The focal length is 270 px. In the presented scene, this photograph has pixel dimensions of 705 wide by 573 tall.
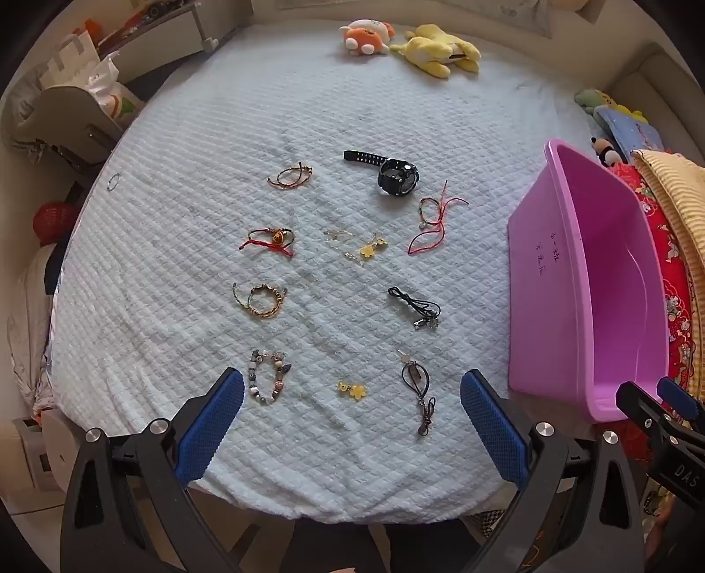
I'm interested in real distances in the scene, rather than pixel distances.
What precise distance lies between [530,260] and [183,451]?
0.401 m

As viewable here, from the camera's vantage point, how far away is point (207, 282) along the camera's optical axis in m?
0.371

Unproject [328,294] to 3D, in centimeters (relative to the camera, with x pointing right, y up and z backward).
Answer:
(-3.4, 0.1, -37.1)

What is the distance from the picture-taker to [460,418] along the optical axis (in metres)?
0.326

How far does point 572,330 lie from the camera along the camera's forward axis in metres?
0.203

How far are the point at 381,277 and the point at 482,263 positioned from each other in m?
0.164

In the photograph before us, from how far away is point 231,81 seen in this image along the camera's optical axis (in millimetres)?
513

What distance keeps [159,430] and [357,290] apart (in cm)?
32.1

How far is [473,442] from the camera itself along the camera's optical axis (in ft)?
1.038

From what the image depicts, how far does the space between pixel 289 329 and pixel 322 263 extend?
4.05 inches

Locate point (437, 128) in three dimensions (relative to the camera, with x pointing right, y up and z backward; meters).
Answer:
(0.175, 0.344, -0.462)

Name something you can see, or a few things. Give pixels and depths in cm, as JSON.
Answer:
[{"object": "bed cover", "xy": [220, 146], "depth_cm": 44.4}]

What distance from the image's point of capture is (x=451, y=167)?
435 mm

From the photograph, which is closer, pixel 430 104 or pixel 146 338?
pixel 146 338

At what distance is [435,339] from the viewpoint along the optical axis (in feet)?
1.160

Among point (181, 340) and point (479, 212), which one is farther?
point (479, 212)

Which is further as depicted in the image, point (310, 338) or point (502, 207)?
point (502, 207)

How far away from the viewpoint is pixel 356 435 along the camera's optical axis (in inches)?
12.60
